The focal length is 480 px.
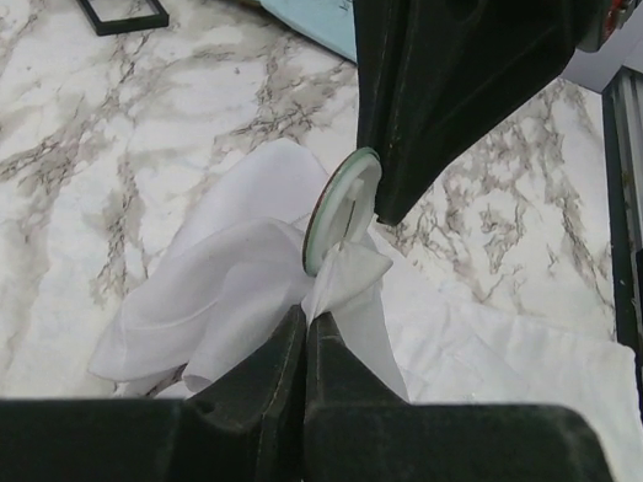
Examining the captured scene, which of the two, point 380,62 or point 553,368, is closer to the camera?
point 380,62

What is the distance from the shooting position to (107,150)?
1.248 feet

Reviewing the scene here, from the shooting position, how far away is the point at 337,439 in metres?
0.03

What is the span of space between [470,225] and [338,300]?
311 mm

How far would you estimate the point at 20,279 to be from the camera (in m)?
0.31

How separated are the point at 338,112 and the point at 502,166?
6.70 inches

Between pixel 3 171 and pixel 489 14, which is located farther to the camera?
pixel 3 171

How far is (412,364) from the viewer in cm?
32.7

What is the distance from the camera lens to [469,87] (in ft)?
0.46

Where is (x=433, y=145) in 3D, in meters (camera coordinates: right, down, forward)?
(0.036, -0.030, 0.154)

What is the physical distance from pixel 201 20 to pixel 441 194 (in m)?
0.30

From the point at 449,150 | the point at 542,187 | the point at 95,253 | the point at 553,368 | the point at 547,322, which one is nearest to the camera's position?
the point at 449,150

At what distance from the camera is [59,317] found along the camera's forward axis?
300 millimetres

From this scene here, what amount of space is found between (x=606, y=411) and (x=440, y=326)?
0.14 meters

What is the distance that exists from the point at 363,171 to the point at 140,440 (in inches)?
4.75

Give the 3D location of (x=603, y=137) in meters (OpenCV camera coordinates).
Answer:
(0.322, -0.119, 0.544)

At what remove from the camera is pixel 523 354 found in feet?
1.17

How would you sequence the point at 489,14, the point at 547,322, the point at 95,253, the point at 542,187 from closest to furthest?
the point at 489,14 → the point at 95,253 → the point at 547,322 → the point at 542,187

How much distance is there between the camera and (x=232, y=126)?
424 millimetres

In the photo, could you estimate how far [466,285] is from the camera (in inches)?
15.09

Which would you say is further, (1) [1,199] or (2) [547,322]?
(2) [547,322]

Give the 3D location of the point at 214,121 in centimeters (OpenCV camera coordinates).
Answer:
(-9.3, -10.4, 42.2)

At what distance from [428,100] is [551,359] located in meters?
0.30
